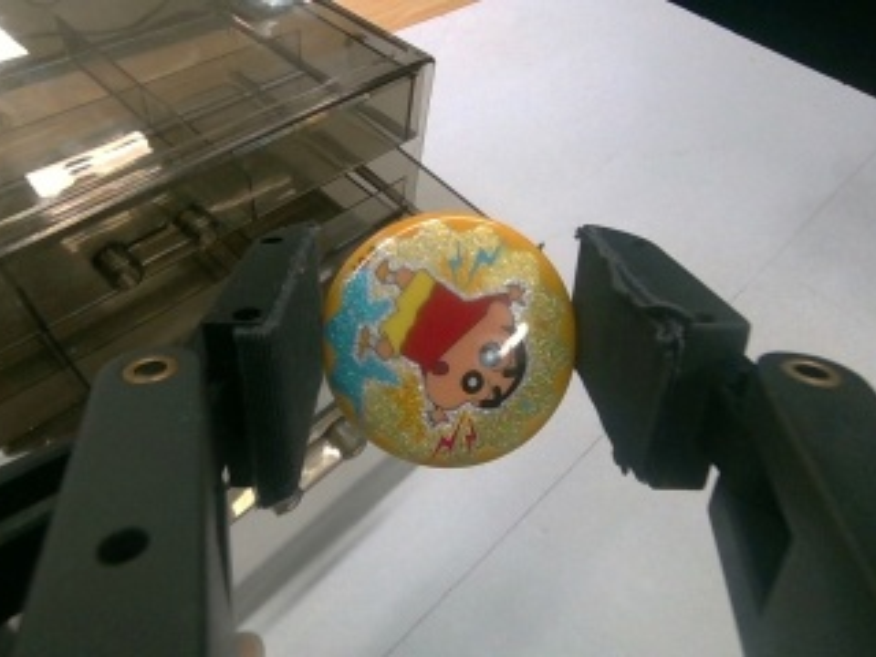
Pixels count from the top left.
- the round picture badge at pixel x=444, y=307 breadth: 4.1 centimetres
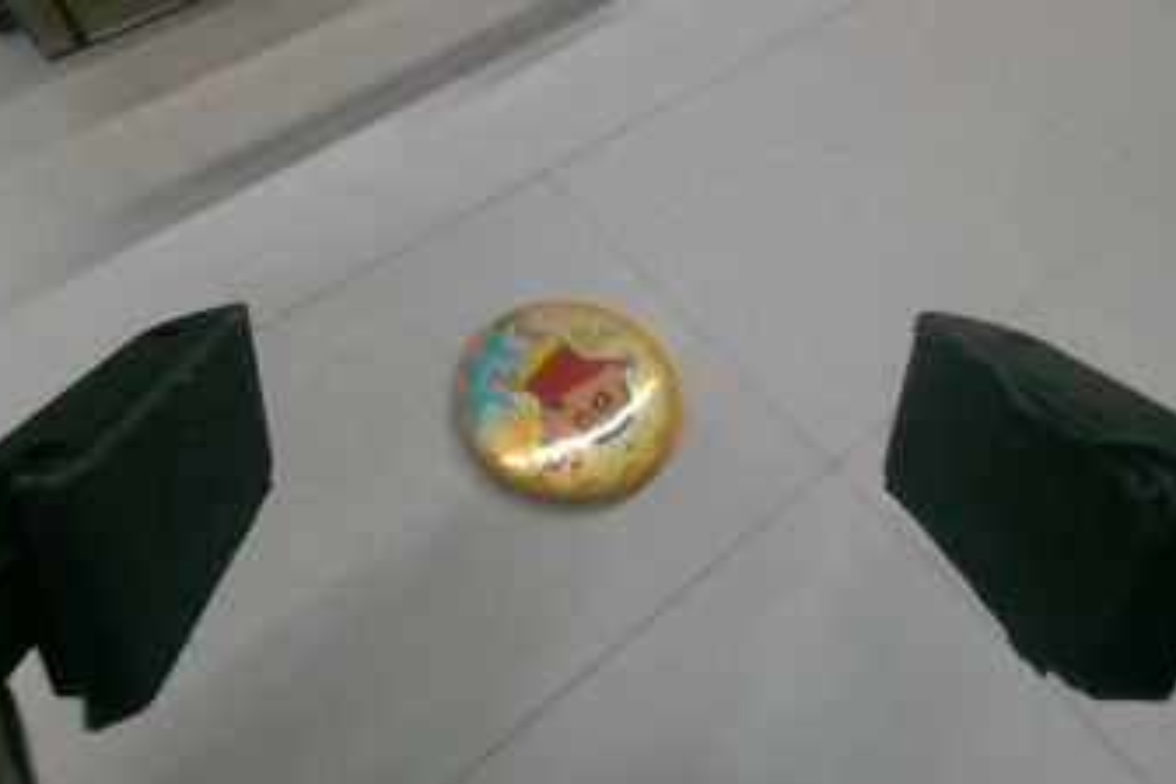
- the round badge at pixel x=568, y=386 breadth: 4.3 centimetres
